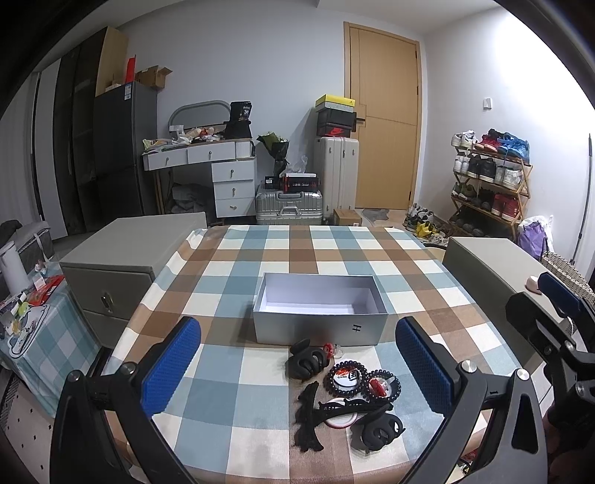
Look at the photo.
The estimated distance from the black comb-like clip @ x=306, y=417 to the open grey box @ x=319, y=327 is 0.123 m.
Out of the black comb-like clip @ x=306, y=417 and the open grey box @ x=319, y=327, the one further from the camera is the open grey box.
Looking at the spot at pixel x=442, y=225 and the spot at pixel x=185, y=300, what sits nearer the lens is the spot at pixel x=185, y=300.
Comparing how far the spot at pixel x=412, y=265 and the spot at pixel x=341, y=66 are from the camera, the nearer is the spot at pixel x=412, y=265.
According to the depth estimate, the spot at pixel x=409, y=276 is 0.477 m from the camera.
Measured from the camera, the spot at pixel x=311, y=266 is 0.512 m away.
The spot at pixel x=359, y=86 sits 1.773 m from the camera.
